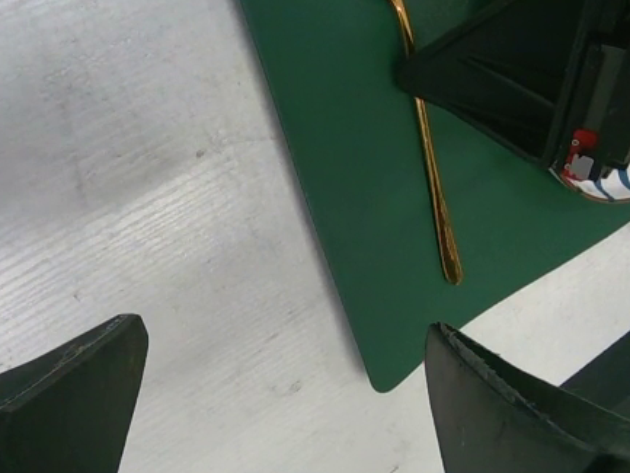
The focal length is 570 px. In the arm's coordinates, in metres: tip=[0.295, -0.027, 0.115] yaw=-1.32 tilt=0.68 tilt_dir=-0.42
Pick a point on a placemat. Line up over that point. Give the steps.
Placemat: at (326, 35)
Going straight down, the gripper lands at: (180, 229)
Error right in the picture ≈ 0.064 m
Error up in the picture ≈ 0.074 m
Picture right, in the arm's axes = (cos(yaw), sin(yaw)) = (cos(-1.32), sin(-1.32)) = (0.248, -0.969)
Picture up, in the arm's axes = (-sin(yaw), cos(yaw)) = (0.969, 0.248)
Move = error right * picture right + error up * picture up = 0.064 * (0.248, -0.969) + 0.074 * (0.969, 0.248) = (0.088, -0.044) m
Goal = tip + move = (0.295, -0.027) + (0.088, -0.044) = (0.383, -0.071) m
Length of the move = sqrt(0.088^2 + (-0.044)^2) = 0.098 m
Lined up to begin with (within 0.02 m)? 0.098 >= 0.02, so no
